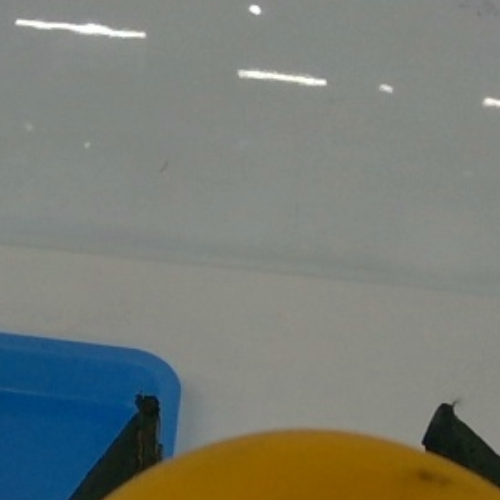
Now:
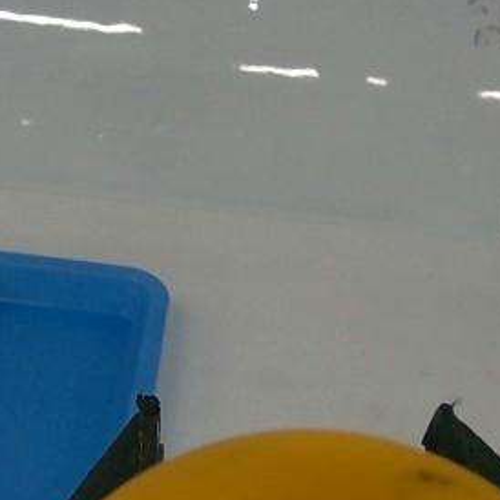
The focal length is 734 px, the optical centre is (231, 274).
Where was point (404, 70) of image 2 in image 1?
[439, 107]
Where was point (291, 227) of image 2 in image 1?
[313, 285]
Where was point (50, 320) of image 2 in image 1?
[42, 412]
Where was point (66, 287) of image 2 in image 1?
[61, 373]
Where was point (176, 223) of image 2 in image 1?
[185, 283]
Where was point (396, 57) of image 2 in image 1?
[432, 96]
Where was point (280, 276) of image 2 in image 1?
[303, 348]
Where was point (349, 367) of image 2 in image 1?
hidden
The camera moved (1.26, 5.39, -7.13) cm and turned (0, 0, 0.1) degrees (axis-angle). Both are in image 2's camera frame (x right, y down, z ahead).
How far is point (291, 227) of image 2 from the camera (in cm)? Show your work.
Match in image 1: (313, 285)
Lens distortion: small
With the camera's turn undone = (313, 285) rotated by (0, 0, -0.1) degrees = (313, 285)
Disparity in y = 285 - 227 = 58 px
Pixels from centre = 285 - 274 = 11 px
Depth = (focal length * move down - pixels from centre * move ahead) / disparity = (734 * 5.39 - 11 * (-7.13)) / 58 = (3956.26 - (-78.43)) / 58 = 4034.69 / 58 = 69.6 cm
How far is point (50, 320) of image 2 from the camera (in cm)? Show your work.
Match in image 1: (42, 412)
Lens distortion: small
With the camera's turn undone = (42, 412) rotated by (0, 0, -0.1) degrees = (42, 412)
Disparity in y = 412 - 320 = 92 px
Pixels from centre = 412 - 274 = 138 px
Depth = (focal length * move down - pixels from centre * move ahead) / disparity = (734 * 5.39 - 138 * (-7.13)) / 92 = (3956.26 - (-983.94)) / 92 = 4940.2 / 92 = 53.7 cm
